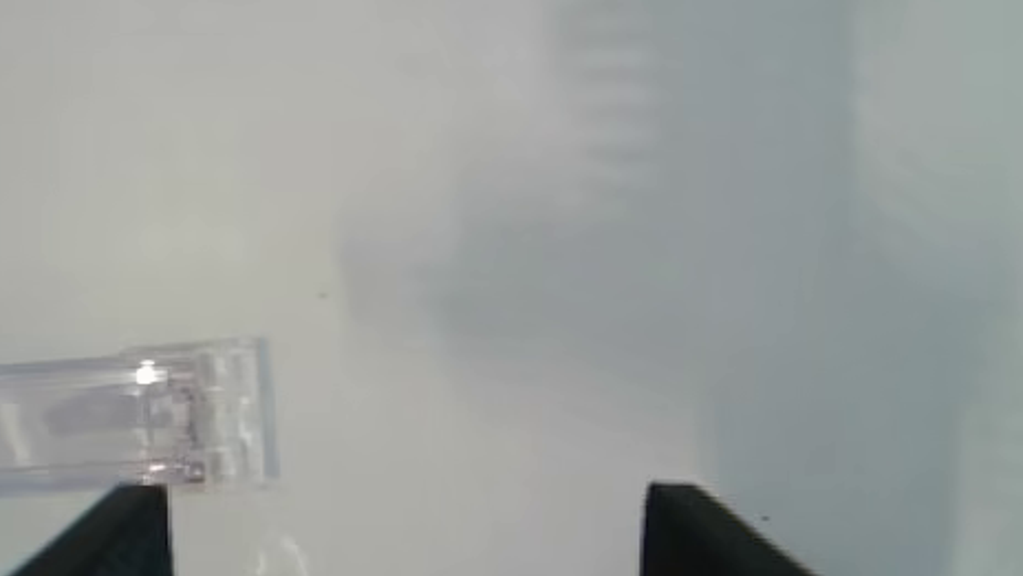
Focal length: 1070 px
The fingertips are 0.159 m off the table.
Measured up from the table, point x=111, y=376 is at 0.000 m.
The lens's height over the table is 0.275 m.
